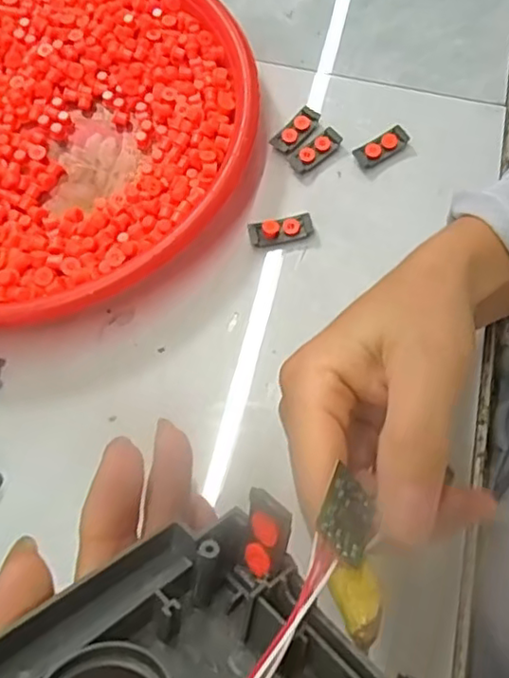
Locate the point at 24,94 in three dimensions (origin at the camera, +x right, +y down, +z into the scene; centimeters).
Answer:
(-13.5, -14.5, 35.2)

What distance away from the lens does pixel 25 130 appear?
348 millimetres

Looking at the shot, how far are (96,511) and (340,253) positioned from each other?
0.20 metres

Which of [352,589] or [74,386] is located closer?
[352,589]

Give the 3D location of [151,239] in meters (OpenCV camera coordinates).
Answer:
(-0.052, -0.052, 0.314)

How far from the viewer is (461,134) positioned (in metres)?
0.34

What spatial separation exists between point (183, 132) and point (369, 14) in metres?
0.16

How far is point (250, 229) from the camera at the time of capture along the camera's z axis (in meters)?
0.33

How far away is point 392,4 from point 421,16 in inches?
0.88

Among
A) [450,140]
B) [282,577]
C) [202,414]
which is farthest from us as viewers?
[450,140]

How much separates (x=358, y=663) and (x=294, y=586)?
0.02m

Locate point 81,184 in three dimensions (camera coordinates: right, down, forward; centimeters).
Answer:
(-9.7, -8.9, 34.4)

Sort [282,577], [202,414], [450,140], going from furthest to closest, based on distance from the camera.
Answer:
[450,140] → [202,414] → [282,577]

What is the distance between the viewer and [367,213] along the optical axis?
1.089ft

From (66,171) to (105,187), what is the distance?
0.086 feet

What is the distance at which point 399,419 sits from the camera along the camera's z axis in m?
0.18

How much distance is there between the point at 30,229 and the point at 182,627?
0.744 ft

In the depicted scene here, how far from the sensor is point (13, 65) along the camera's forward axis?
0.36 metres

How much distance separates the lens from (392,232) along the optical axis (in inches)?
12.93

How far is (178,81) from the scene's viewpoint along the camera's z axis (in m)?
0.35

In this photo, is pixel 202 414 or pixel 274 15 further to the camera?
pixel 274 15

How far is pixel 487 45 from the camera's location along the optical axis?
0.36 m

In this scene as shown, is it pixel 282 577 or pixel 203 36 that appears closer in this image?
pixel 282 577
